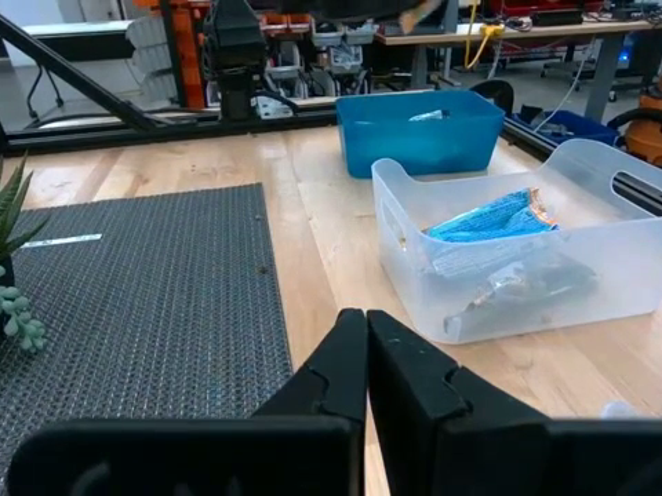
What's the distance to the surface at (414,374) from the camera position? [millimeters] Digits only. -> 71
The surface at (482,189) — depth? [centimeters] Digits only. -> 44.3
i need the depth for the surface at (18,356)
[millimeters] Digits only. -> 283
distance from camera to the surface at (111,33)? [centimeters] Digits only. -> 366.8
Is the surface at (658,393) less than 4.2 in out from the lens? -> no
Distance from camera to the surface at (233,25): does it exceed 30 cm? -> yes
